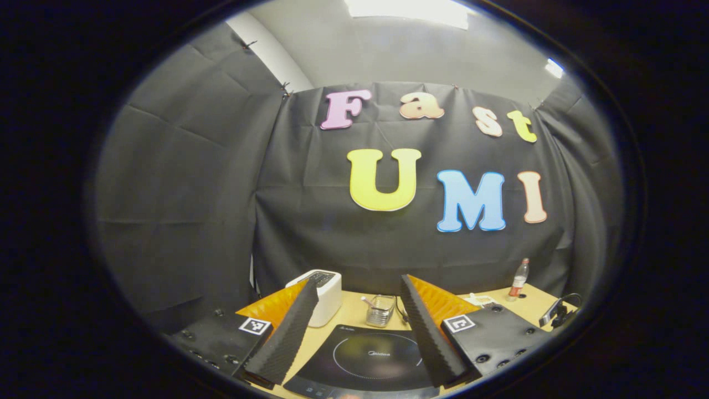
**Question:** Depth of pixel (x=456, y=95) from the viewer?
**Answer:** 803 mm

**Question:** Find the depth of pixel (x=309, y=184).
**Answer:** 879 mm

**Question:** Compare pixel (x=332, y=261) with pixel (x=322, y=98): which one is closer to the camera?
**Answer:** pixel (x=332, y=261)

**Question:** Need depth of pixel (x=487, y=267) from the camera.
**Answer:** 626 mm

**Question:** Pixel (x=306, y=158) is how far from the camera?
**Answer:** 915 mm

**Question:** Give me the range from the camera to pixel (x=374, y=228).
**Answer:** 786 mm

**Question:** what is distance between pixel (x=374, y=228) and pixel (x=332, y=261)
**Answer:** 269 mm

